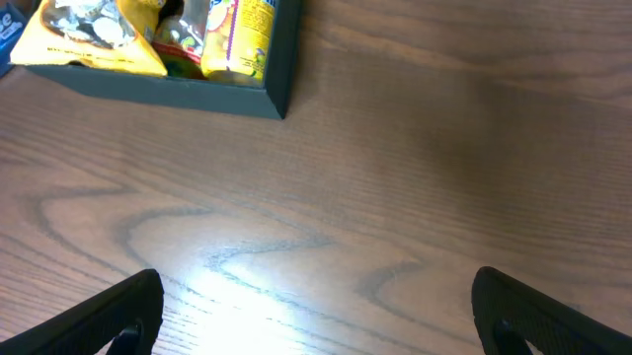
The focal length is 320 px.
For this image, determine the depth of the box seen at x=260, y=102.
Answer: Roughly 25.5 cm
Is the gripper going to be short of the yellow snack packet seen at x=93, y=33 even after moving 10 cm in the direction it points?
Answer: Yep
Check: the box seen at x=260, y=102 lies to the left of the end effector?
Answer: Yep
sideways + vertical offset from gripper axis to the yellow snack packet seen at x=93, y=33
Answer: Left 16.8 cm / up 7.0 cm
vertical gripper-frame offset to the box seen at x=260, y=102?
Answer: Up 1.9 cm
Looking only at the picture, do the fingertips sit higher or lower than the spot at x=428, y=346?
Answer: Higher
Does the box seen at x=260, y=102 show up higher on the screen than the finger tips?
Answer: Yep
